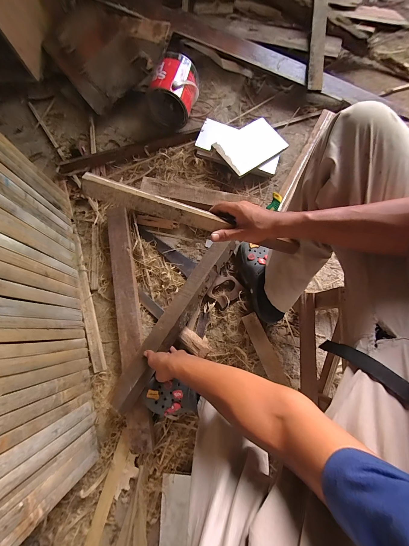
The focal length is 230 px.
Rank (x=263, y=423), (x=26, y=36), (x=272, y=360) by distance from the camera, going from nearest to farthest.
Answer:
(x=263, y=423) < (x=272, y=360) < (x=26, y=36)

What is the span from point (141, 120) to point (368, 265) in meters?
0.882

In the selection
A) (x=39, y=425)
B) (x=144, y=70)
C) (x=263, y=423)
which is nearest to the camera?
(x=263, y=423)

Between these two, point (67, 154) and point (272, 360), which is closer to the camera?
point (272, 360)

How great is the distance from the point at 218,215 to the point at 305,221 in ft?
0.537

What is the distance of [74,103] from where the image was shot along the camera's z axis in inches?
35.59

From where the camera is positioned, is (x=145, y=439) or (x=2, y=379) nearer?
(x=2, y=379)

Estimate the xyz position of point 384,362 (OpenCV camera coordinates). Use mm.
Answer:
(254, 126, 330)

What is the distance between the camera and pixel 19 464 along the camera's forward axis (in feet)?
1.261

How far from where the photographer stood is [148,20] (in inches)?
33.96

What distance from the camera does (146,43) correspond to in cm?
88.4

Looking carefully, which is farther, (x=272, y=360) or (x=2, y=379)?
(x=272, y=360)

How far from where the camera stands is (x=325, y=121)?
2.742 ft

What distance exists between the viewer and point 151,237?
2.467 ft

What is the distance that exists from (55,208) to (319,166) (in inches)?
27.17

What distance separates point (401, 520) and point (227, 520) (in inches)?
8.08

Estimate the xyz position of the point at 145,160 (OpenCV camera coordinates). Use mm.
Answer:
(-208, -397, 826)

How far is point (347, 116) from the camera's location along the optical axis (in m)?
0.400

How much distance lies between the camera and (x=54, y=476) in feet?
1.478

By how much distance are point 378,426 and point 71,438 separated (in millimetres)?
579

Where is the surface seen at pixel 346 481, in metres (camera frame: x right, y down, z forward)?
(0.124, 0.182, 0.205)

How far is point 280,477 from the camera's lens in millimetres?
282

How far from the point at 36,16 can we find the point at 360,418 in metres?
1.594
